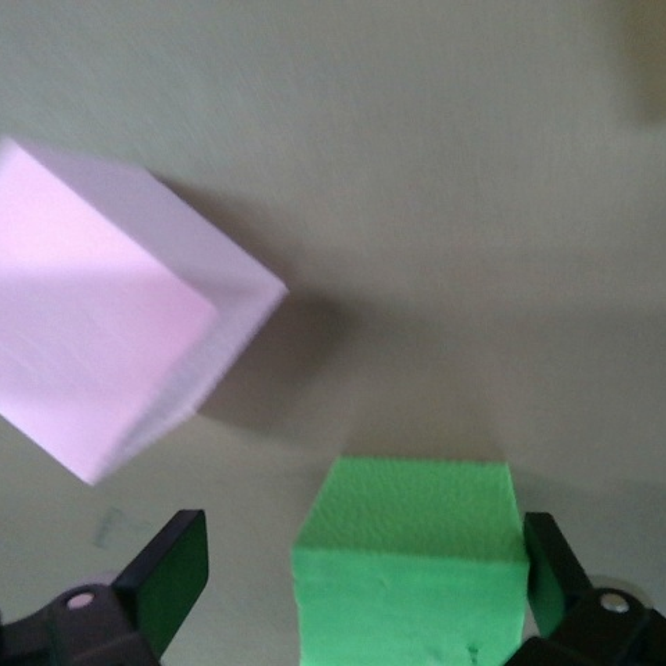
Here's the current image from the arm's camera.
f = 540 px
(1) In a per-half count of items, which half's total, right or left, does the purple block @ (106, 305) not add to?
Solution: Right.
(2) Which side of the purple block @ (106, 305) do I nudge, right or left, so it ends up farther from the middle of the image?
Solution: Right.
